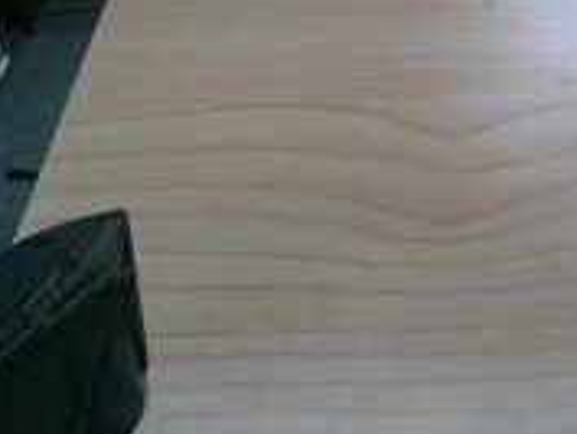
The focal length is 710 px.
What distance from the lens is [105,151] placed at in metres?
0.17

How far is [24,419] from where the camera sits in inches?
2.78

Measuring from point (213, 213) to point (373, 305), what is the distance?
41mm

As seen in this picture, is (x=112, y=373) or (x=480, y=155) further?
(x=480, y=155)

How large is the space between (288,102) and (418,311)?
2.57 inches

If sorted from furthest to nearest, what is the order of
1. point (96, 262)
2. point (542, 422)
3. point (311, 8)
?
point (311, 8), point (542, 422), point (96, 262)

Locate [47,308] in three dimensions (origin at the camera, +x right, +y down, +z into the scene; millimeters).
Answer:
(-23, 9, 75)

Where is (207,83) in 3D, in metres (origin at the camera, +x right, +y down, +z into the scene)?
(-0.019, -0.033, 0.179)

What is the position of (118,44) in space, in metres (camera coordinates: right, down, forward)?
(-0.042, -0.045, 0.194)

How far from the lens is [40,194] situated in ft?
0.53

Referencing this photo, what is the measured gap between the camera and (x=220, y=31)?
0.19 m

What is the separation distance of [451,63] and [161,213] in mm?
78

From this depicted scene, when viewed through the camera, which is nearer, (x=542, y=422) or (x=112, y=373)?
(x=112, y=373)

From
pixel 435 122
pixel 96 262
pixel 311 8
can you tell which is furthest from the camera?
pixel 311 8

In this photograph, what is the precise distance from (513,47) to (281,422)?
0.11 meters

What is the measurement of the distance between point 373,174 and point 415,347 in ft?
0.14

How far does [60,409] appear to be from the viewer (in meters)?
0.08

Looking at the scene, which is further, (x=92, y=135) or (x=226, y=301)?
(x=92, y=135)

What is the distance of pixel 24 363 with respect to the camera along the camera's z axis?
7.0 centimetres

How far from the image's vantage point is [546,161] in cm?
14.8

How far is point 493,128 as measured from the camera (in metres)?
0.16

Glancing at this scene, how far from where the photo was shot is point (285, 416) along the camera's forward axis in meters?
0.12

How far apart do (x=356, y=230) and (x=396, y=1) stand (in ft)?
0.26
